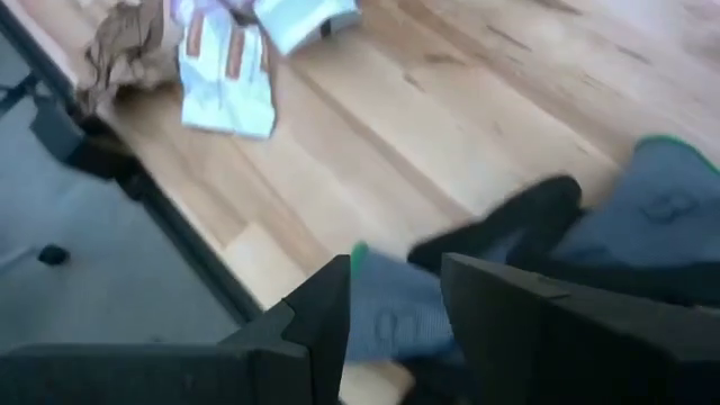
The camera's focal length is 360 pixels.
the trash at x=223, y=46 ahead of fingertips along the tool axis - 8 inches
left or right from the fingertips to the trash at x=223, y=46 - left
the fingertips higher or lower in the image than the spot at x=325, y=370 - higher
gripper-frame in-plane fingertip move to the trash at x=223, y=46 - left 4 inches and up 3 inches
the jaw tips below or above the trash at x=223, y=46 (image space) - below
